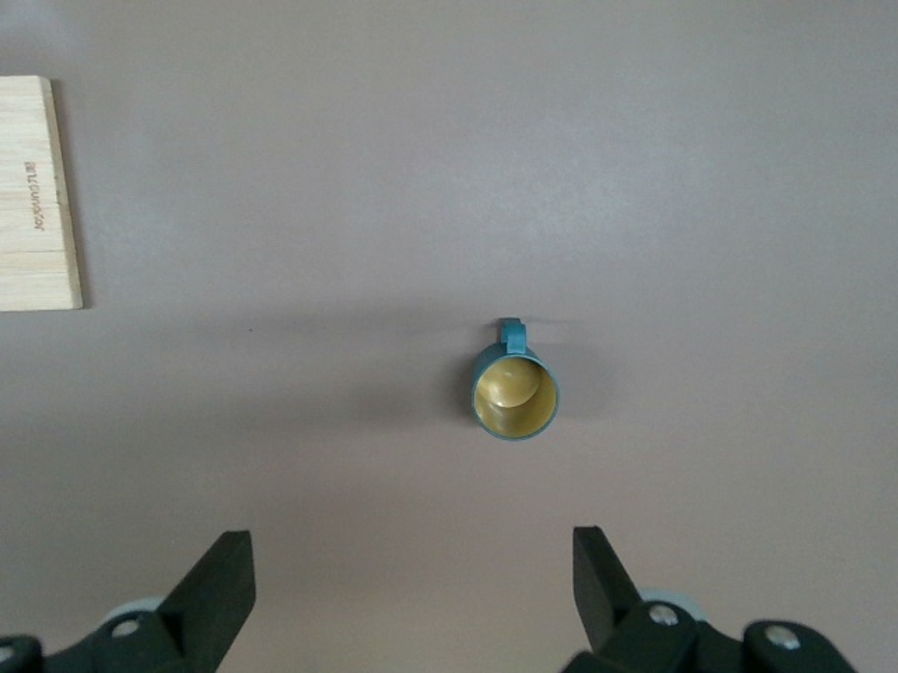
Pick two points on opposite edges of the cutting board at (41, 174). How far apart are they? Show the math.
True size ≈ 23.7 cm
Edge pixels: (41, 77), (41, 309)
Size in pixels = 309 − 77 = 232 px
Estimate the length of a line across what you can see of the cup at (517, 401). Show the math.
True size ≈ 10.1 cm
Edge pixels: (487, 348), (536, 433)
Size in pixels = √((536 − 487)² + (433 − 348)²) = 98 px
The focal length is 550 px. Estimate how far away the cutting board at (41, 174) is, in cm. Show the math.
Depth = focal length × true size / size in pixels = 550 × 23.7 / 232 = 56.2 cm
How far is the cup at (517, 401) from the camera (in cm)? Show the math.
Depth = focal length × true size / size in pixels = 550 × 10.1 / 98 = 56.7 cm
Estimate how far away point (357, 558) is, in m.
0.641
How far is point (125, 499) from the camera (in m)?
0.638
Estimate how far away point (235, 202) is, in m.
0.576
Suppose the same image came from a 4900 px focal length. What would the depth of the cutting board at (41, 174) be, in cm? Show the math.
Depth = focal length × true size / size in pixels = 4900 × 23.7 / 232 = 500.6 cm
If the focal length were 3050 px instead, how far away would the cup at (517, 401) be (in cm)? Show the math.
Depth = focal length × true size / size in pixels = 3050 × 10.1 / 98 = 314.3 cm
